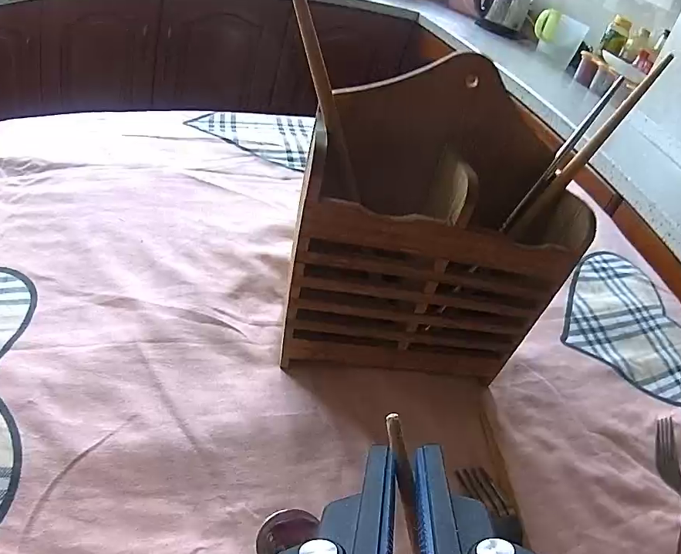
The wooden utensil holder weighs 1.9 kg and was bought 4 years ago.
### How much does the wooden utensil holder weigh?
1.9 kg

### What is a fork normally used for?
It is used for picking up and eating food.

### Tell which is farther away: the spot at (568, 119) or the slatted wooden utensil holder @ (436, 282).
the spot at (568, 119)

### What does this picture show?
It shows a gripper holding a thin wooden stick near a wooden utensil holder on a cloth-covered kitchen table.

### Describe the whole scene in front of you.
A wooden holder with slatted sides stands on a table covered by a pink cloth with plaid patches, and a few thin sticks poke out of its top. My gripper is at the bottom of the view with a thin wooden stick between its jaws, and forks lie on the cloth nearby. Behind the table are dark wooden cabinets and a kitchen counter with bottles and jars on it.

